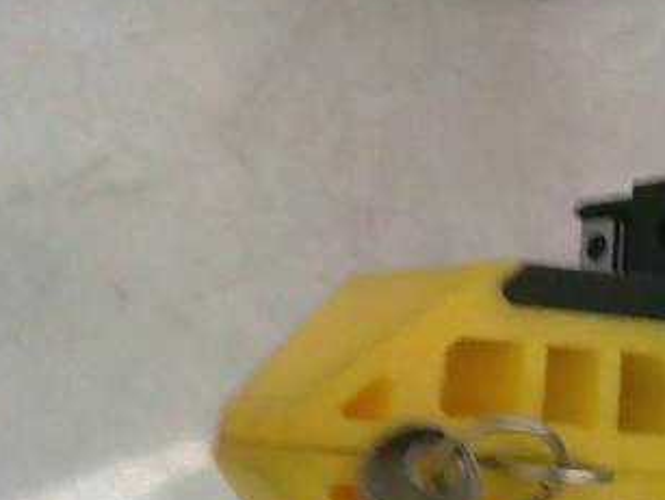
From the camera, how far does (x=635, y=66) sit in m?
0.549

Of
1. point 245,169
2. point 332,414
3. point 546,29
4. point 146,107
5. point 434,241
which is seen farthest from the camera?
point 546,29

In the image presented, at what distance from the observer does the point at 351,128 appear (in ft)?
1.284

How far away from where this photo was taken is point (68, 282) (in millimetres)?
313

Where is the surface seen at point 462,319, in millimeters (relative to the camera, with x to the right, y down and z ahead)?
(16, 9, 103)

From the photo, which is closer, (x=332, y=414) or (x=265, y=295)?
(x=332, y=414)

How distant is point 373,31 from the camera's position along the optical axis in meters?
0.396

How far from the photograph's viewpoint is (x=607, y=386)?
0.106 m

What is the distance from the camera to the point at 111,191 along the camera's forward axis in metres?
0.321

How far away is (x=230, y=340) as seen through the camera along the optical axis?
0.358 m

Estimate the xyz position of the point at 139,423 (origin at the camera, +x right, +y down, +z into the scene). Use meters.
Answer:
(-0.072, 0.066, 0.335)

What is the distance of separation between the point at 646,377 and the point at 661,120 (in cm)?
51.5

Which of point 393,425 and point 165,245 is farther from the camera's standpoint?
point 165,245

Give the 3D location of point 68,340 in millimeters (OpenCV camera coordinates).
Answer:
(-92, 32, 314)

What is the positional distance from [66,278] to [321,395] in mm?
231

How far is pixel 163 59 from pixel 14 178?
7.1 cm

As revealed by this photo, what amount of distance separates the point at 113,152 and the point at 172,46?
4.7 cm

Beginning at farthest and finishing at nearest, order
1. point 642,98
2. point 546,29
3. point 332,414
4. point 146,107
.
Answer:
point 642,98, point 546,29, point 146,107, point 332,414

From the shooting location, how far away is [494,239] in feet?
1.522

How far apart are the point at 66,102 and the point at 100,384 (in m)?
0.101

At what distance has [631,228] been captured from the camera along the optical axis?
15.6 cm

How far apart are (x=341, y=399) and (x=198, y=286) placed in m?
0.253

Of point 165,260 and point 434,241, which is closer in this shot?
point 165,260
